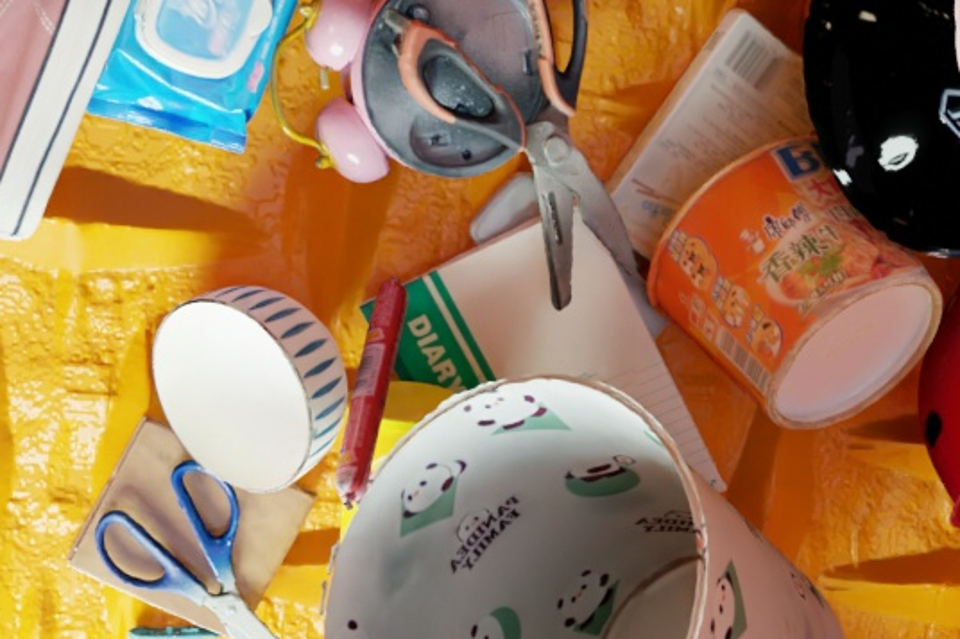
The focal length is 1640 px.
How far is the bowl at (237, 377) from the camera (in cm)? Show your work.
Edges: (252, 285), (253, 493)
Actual span ≈ 11.7 cm
Apparent span = sqrt((253 - 252)^2 + (493 - 285)^2) = 208 px
Depth = focal length * actual span / apparent span = 1640 * 11.7 / 208 = 92.2 cm
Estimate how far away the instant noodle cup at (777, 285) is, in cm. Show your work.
Edges: (699, 187), (888, 390)
Actual span ≈ 16.2 cm
Apparent span = sqrt((888 - 699)^2 + (390 - 187)^2) = 277 px
Depth = focal length * actual span / apparent span = 1640 * 16.2 / 277 = 95.9 cm
